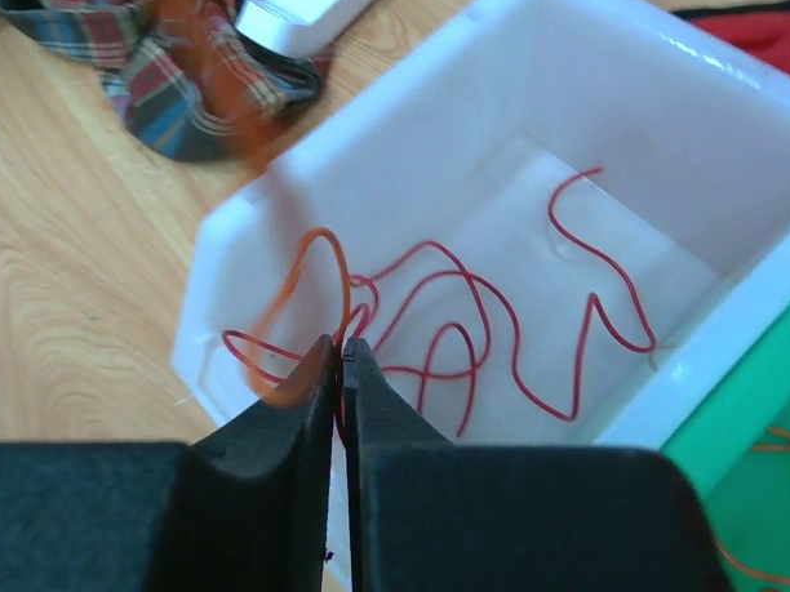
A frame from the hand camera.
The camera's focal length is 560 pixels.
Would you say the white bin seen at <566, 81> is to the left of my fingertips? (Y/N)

N

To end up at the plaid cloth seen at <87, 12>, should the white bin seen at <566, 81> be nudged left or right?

Left

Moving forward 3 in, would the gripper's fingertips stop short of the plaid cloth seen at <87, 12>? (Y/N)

Y

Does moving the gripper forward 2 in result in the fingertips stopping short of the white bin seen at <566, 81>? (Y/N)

Y

